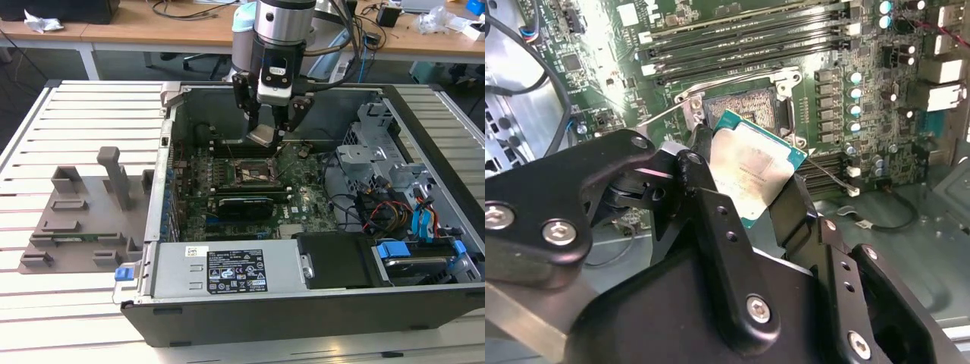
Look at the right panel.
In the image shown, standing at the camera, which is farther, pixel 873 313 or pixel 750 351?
pixel 873 313

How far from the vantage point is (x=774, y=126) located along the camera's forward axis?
25.5 cm

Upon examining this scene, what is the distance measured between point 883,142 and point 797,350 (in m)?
0.247

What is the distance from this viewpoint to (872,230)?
250 mm

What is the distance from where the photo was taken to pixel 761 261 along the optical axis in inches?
3.45

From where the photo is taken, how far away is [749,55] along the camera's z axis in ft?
0.753

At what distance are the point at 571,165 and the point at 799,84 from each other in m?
0.204

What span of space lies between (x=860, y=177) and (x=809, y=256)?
0.207 m

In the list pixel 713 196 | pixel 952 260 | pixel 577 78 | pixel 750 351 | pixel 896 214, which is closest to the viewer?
pixel 750 351

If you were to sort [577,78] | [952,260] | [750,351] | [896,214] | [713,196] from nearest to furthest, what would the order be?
1. [750,351]
2. [713,196]
3. [952,260]
4. [577,78]
5. [896,214]

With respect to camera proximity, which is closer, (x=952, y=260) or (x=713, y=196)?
(x=713, y=196)

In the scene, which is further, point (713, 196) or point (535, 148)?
point (535, 148)

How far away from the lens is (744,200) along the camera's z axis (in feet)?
0.496

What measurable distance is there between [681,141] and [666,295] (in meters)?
0.208

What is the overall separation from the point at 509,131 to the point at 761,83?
226 millimetres

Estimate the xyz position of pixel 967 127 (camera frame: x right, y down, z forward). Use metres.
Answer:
(0.182, -0.040, 0.224)

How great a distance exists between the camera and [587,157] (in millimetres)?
85

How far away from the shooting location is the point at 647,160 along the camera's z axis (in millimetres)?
103

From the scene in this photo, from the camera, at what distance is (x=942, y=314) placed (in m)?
0.163

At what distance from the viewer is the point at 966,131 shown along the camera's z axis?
8.87 inches

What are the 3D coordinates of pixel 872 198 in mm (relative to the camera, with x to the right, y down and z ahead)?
(137, 18, 282)

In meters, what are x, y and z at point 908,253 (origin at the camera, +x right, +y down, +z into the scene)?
(0.133, 0.054, 0.217)

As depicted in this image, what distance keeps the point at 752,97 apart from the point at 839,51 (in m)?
0.075
